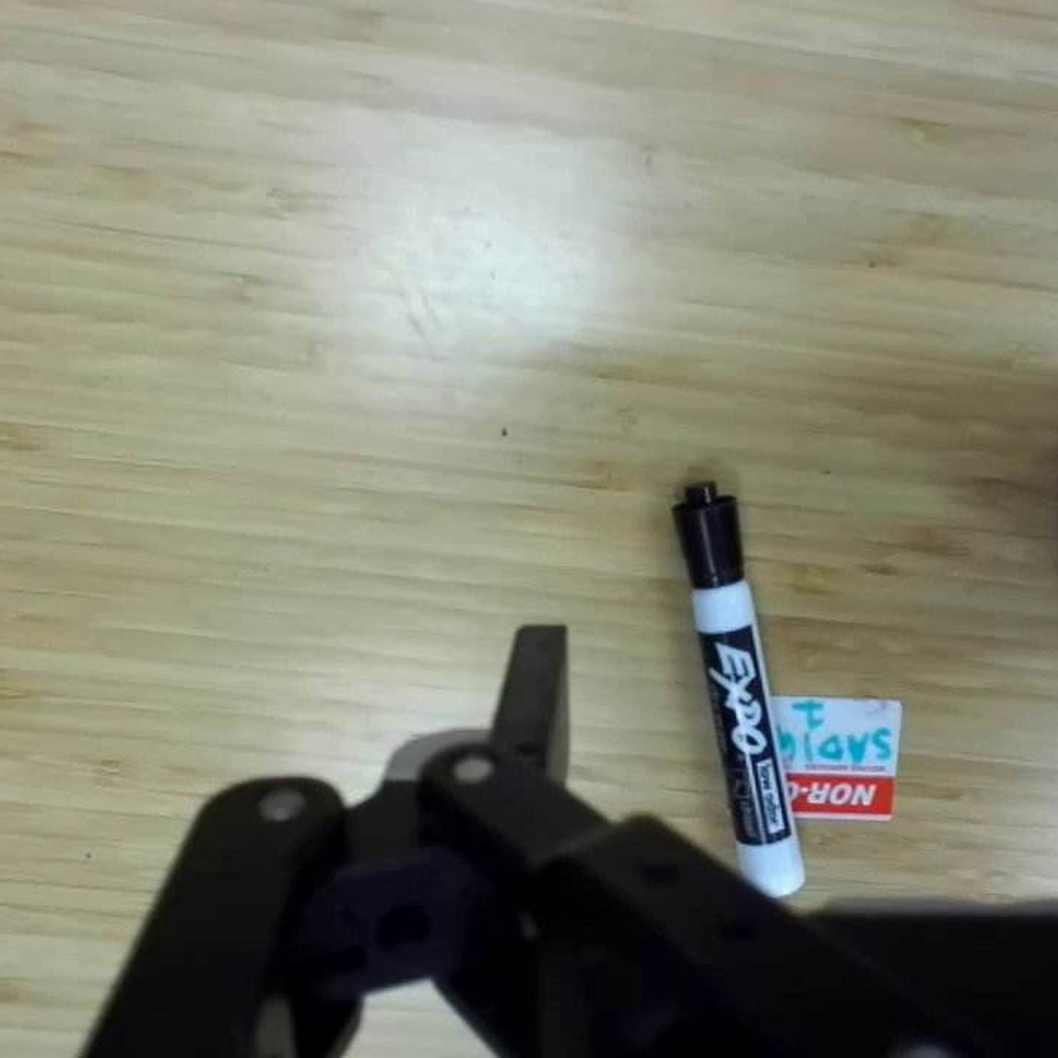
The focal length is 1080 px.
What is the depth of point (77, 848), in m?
0.316
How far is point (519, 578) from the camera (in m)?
0.306
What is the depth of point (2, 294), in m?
0.286
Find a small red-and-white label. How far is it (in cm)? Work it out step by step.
Position in the image: (853, 745)
Opposite edges: (833, 819), (836, 697)
Apparent size = √((836 - 833)² + (819 - 697)²) = 122 px
Actual size ≈ 3.8 cm
Depth = focal length · actual size / apparent size = 1080 · 3.8 / 122 = 33.6 cm
